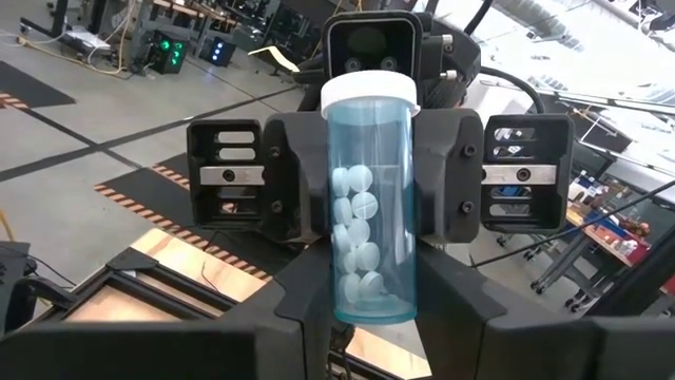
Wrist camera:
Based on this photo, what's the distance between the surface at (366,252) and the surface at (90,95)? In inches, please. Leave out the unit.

144.0

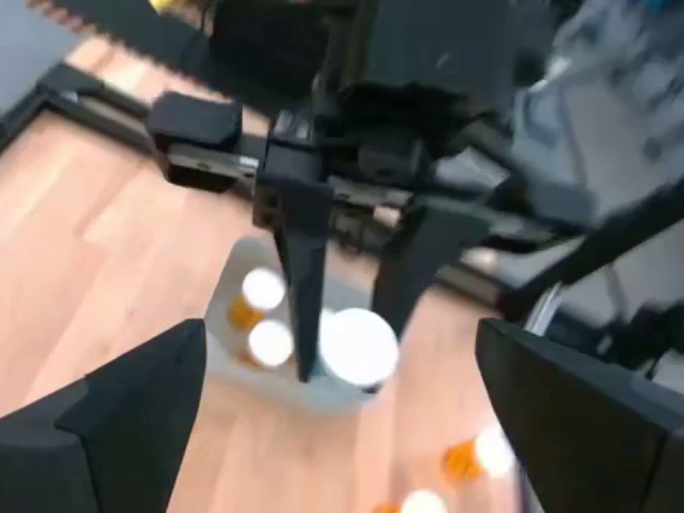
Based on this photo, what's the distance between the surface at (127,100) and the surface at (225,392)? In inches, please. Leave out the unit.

16.3

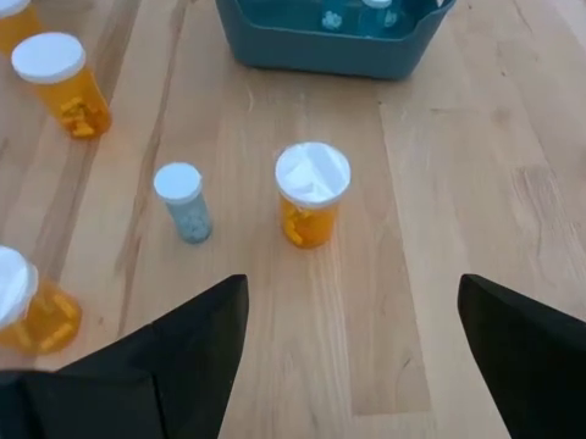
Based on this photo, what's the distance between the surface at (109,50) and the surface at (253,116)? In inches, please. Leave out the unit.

6.3

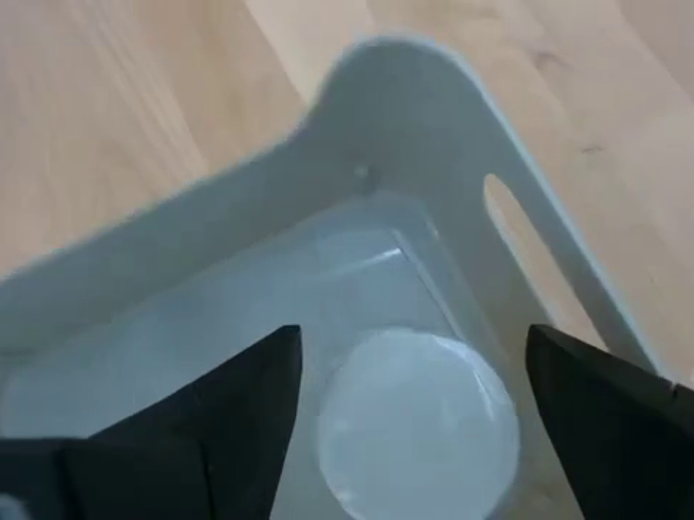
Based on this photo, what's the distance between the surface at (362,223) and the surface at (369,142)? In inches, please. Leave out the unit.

1.6

